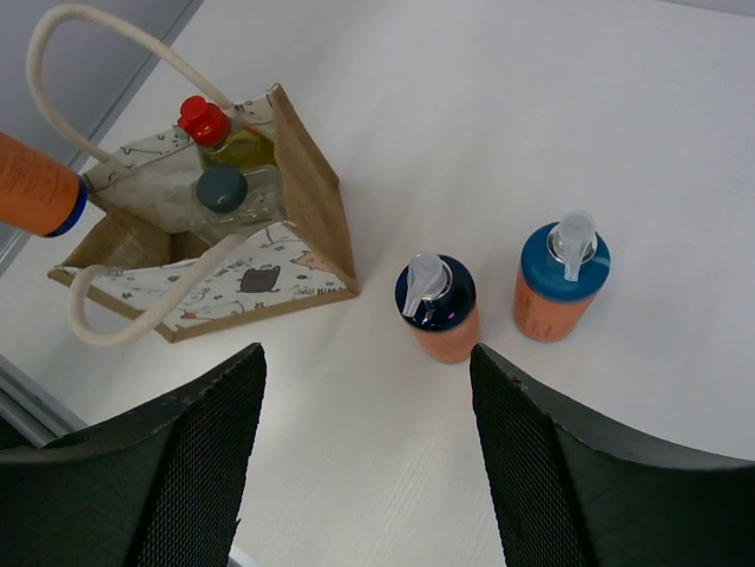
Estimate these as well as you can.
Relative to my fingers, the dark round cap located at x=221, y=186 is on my left.
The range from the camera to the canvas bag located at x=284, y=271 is 424 mm.
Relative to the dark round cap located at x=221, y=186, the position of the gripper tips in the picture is lower.
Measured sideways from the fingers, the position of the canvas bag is 80 mm left.
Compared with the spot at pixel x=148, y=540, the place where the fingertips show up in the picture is higher.
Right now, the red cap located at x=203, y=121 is 254 mm from the gripper tips.
